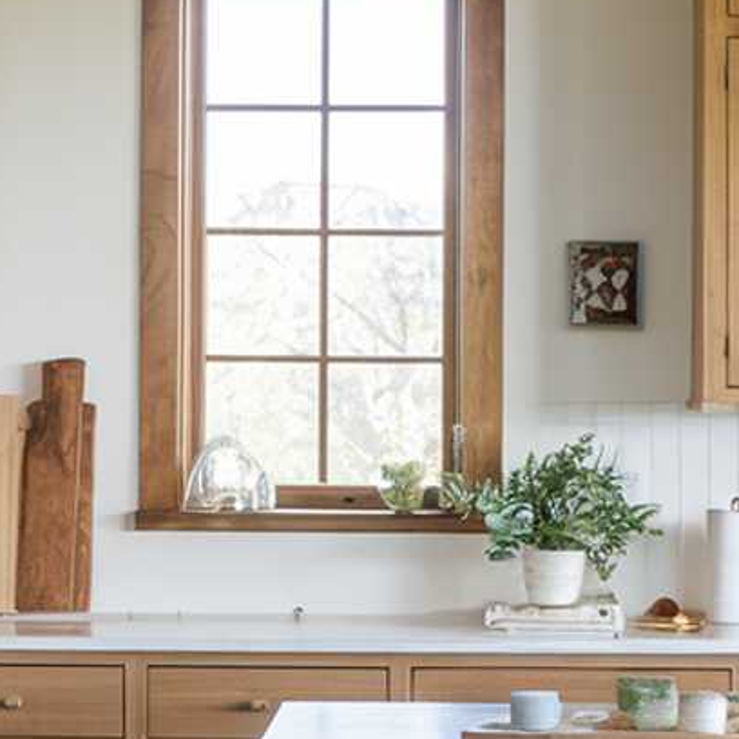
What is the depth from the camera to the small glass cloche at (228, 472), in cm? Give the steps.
Edge pixels: (184, 490), (274, 489)
Physical size across the line of sight ~ 21.8 cm
Size in the image = sqrt((274 - 184)**2 + (490 - 489)**2) = 90 px
Focal length ~ 2350 px
Depth = focal length * physical size / size in the image = 2350 * 21.8 / 90 = 569.2 cm
